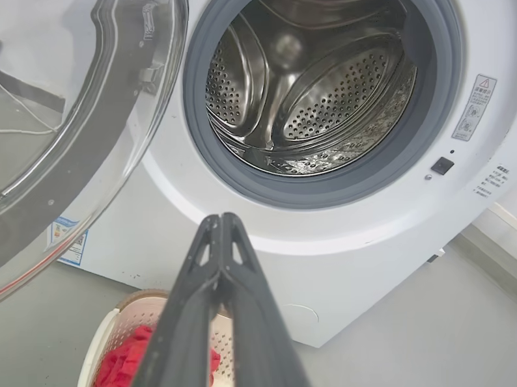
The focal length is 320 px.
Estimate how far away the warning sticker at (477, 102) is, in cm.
37.6
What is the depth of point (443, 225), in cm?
48.3
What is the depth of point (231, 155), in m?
0.48
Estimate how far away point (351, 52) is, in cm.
70.3
